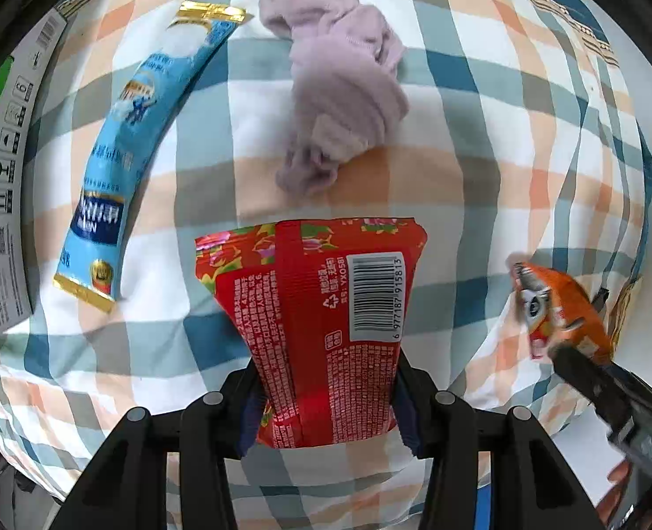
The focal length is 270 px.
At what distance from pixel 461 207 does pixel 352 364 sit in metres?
0.122

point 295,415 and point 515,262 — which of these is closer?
point 295,415

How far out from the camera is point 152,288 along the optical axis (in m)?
0.126

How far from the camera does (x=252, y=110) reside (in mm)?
123

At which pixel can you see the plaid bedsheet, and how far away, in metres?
(479, 161), 0.147 metres

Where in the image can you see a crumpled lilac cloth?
[338, 90]

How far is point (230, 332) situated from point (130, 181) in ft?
0.330

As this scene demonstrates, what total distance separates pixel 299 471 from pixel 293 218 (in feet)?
0.625

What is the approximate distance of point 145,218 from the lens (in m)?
0.121

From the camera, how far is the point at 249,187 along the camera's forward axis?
12.9 centimetres

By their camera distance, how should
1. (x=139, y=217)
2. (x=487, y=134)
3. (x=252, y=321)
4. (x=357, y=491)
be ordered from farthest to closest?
(x=357, y=491), (x=487, y=134), (x=139, y=217), (x=252, y=321)

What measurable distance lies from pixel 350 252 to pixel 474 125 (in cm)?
13.9

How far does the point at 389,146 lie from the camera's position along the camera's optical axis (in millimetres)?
137

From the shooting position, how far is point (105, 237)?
0.107 metres

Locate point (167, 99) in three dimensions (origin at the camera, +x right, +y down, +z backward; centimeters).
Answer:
(-8.6, -9.1, -10.8)

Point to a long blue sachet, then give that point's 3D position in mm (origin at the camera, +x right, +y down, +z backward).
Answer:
[135,148], at (-100, -63, -107)

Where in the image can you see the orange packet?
(558, 306)

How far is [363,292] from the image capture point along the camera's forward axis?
80 mm

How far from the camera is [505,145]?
14.6cm

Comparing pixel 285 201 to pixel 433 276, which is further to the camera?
pixel 433 276

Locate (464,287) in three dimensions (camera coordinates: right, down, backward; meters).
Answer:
(0.093, 0.014, -0.163)

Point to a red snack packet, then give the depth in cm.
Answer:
(325, 320), 8.1 cm
